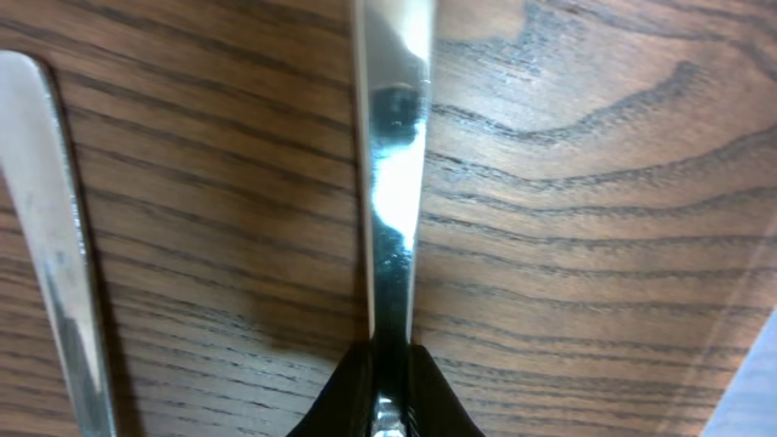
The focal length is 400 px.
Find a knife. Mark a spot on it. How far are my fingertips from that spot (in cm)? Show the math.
Where the fingertips would meet: pixel (385, 359), depth ≈ 9.5 cm
Knife: pixel (37, 159), depth ≈ 8.0 cm
Ahead = object depth - fingertip depth = 8.0 - 9.5 = -1.5 cm
Right of the fingertips ≈ -7.1 cm
Down from the fingertips ≈ -4.6 cm
Straight-line distance = √(ahead² + right² + down²) = √((-1.5)² + (-7.1)² + (-4.6)²) = 8.6 cm
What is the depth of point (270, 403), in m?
0.10
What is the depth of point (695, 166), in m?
0.09
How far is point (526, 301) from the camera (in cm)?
9.7
